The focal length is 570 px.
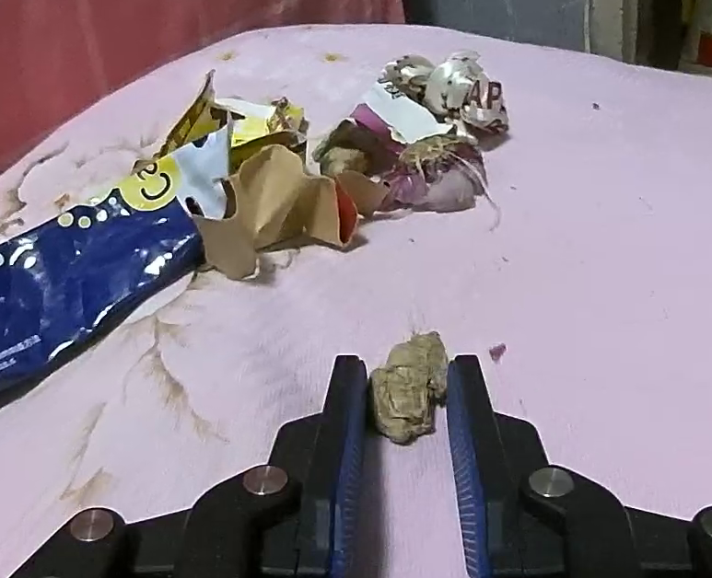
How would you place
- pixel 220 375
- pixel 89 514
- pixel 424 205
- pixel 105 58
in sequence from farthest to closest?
pixel 105 58
pixel 424 205
pixel 220 375
pixel 89 514

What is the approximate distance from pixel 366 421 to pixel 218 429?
3.3cm

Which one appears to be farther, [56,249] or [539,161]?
[539,161]

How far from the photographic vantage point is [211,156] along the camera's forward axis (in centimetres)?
17.4

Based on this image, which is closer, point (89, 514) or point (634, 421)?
point (89, 514)

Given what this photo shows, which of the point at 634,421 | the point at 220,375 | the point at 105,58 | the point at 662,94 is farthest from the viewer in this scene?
the point at 105,58

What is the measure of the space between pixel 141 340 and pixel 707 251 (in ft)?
0.530

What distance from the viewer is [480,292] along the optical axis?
150mm

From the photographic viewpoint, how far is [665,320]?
128mm

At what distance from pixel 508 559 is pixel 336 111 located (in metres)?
0.224

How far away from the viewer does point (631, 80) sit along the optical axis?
23.2 centimetres

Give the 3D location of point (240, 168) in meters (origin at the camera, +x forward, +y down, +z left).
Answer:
(0.173, -0.037, 0.036)

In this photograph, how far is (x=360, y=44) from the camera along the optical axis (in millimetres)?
302

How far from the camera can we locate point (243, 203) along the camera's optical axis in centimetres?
16.9

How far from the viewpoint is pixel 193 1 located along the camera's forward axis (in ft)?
1.286

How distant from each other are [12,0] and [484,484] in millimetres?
371

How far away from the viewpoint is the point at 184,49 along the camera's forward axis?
1.335 feet

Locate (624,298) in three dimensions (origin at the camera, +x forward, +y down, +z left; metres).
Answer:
(0.137, 0.004, -0.070)

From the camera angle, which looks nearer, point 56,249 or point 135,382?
point 135,382

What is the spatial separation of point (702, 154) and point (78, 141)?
0.972ft

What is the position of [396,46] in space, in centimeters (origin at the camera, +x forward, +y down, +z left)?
(29.7, -13.6, -2.2)

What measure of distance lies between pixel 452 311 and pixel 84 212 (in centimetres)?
11.8

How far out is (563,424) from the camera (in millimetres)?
115
